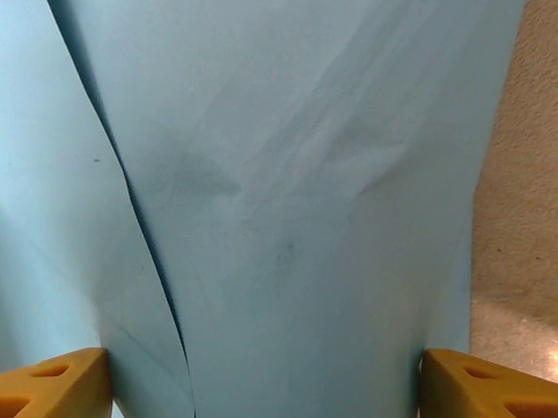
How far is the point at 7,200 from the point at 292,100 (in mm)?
78

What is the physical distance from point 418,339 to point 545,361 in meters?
0.032

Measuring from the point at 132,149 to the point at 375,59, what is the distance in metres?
0.050

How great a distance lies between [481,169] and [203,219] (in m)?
0.063

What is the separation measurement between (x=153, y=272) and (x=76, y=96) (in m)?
0.041

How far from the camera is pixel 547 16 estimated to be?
0.088 m

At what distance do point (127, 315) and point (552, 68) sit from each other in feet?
0.324

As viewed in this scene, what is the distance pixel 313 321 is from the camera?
3.39 inches

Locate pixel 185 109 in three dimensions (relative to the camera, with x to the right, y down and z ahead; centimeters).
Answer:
(-1.8, -1.9, 8.7)

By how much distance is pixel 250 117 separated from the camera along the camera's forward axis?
85mm

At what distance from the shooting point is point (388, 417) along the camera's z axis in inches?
3.70

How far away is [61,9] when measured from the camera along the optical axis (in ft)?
0.302

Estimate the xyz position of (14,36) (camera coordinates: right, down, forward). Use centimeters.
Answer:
(-5.9, -3.8, 9.9)

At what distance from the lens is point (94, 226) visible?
3.79 inches

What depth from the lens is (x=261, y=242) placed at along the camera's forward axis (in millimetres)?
85

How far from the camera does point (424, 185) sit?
0.096 meters

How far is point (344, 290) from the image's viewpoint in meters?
0.087

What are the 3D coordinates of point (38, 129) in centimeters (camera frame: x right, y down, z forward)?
(-5.4, -1.8, 10.1)
